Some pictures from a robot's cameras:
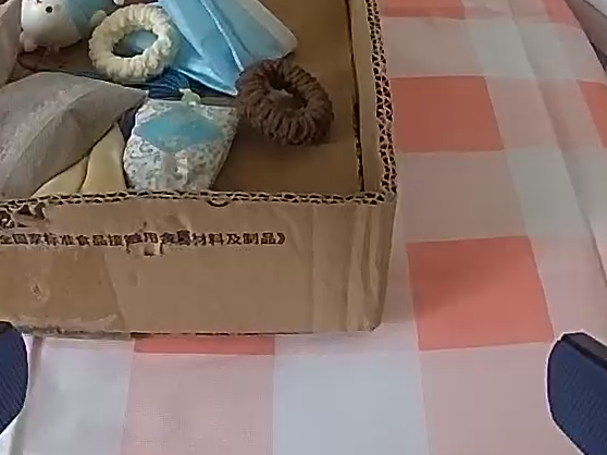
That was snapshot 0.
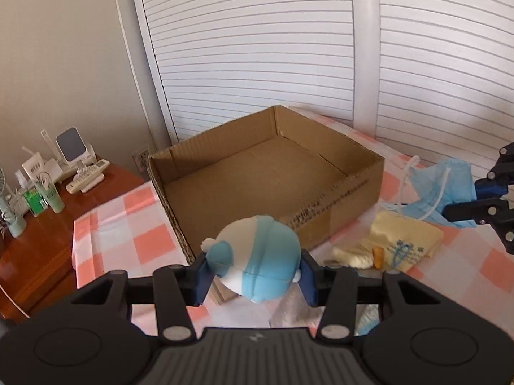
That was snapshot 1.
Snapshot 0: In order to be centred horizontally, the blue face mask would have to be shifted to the right.
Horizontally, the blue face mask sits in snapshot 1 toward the right.
